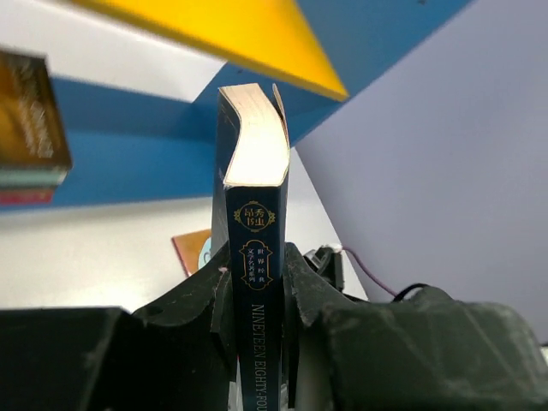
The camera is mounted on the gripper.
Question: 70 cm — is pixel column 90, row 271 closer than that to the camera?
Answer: yes

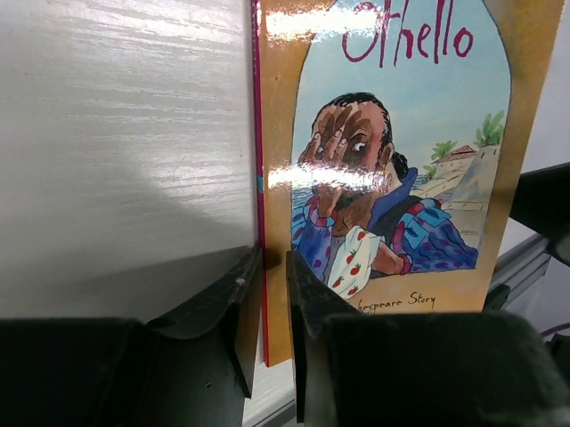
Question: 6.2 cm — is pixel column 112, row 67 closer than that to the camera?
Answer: no

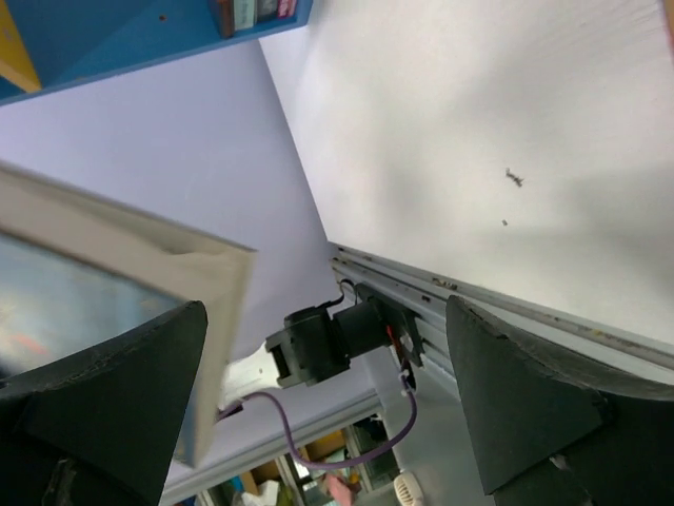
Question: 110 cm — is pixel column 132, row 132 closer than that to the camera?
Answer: yes

